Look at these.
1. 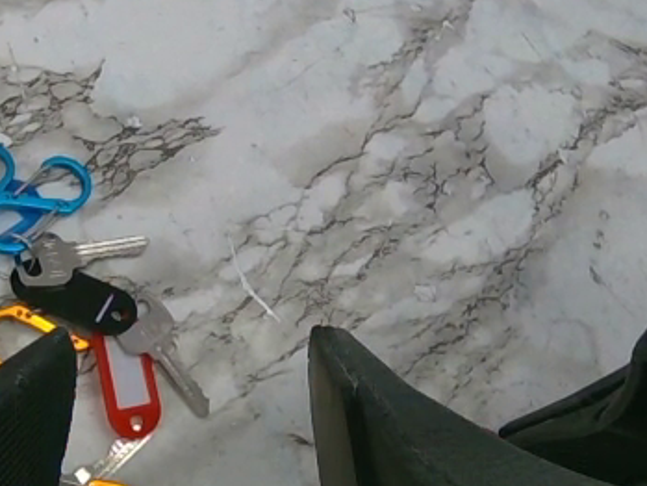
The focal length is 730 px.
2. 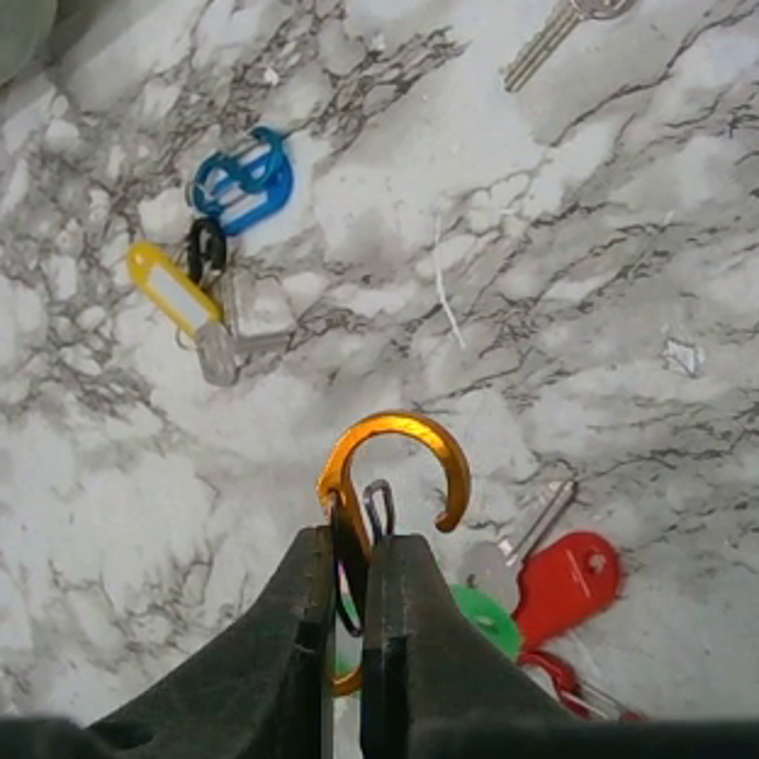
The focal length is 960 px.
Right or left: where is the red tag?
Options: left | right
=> right
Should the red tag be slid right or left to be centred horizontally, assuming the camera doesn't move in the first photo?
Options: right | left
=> right
